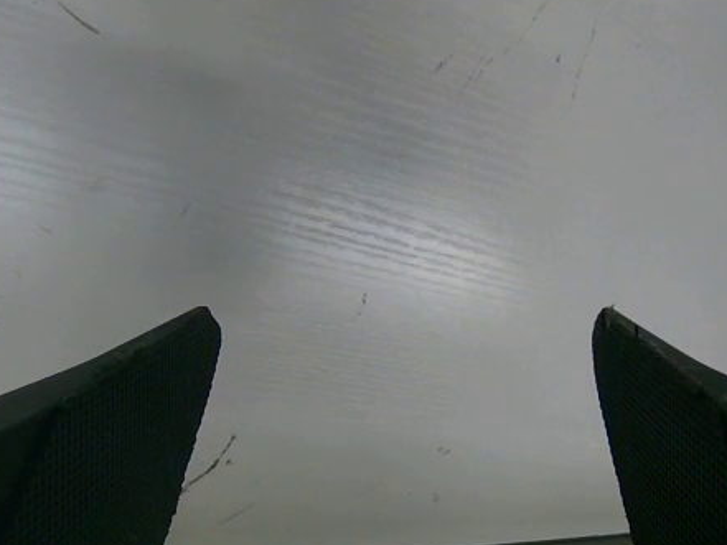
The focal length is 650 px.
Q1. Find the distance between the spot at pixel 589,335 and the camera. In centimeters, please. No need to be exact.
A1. About 34 centimeters.

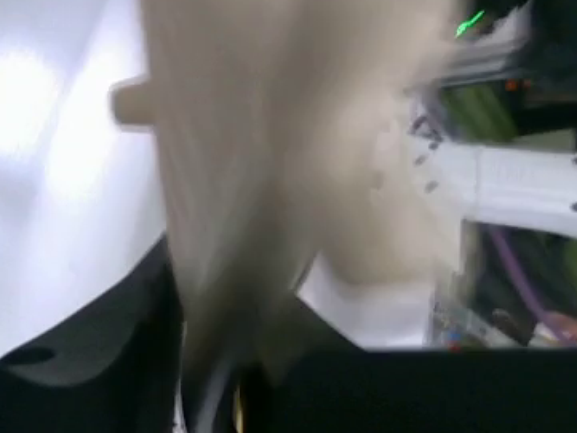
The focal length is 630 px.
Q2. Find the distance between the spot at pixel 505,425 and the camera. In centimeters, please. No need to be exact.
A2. About 3 centimeters.

